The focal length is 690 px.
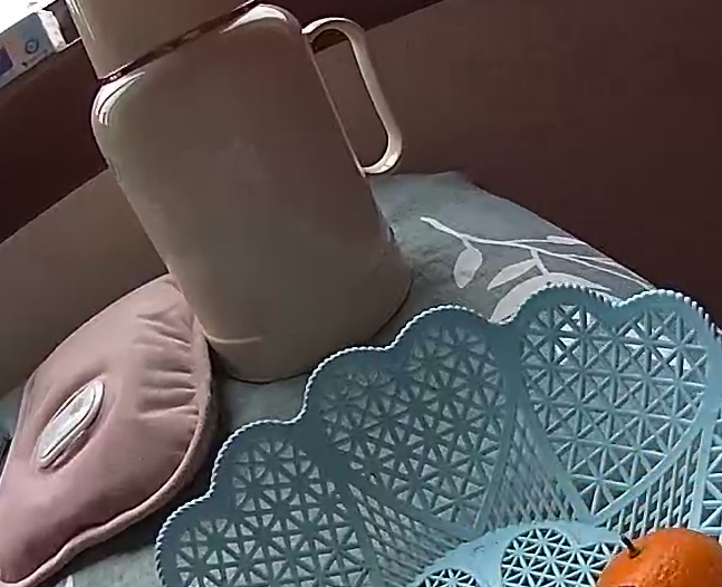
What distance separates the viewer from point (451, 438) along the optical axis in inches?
9.21

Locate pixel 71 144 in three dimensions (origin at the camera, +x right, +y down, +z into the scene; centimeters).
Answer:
(-24.8, -13.5, 54.5)

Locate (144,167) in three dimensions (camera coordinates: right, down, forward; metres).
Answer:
(-0.106, -0.064, 0.323)

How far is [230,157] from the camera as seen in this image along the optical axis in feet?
1.053

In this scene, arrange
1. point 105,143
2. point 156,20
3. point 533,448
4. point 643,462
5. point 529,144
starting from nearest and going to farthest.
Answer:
point 643,462 < point 533,448 < point 156,20 < point 105,143 < point 529,144

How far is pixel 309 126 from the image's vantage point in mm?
333

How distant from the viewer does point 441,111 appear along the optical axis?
636 millimetres

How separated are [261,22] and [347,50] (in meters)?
0.299

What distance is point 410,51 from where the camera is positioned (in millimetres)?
610

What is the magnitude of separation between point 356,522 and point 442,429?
45 millimetres

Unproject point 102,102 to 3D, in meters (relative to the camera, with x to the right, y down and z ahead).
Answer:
(-0.132, -0.100, 0.323)

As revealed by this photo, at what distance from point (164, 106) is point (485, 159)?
41.8cm

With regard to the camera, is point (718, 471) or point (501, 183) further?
point (501, 183)

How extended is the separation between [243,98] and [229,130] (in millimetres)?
16

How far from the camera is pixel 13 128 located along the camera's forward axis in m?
0.524

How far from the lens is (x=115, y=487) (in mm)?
298

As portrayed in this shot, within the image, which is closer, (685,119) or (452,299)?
(452,299)

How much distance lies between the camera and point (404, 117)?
0.630 meters

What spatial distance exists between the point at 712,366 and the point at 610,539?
6.4 cm

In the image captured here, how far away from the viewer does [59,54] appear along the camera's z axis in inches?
20.36

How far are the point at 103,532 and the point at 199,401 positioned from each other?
0.080 m

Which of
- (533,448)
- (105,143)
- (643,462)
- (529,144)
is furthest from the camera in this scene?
(529,144)

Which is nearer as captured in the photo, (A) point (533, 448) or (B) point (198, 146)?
(A) point (533, 448)
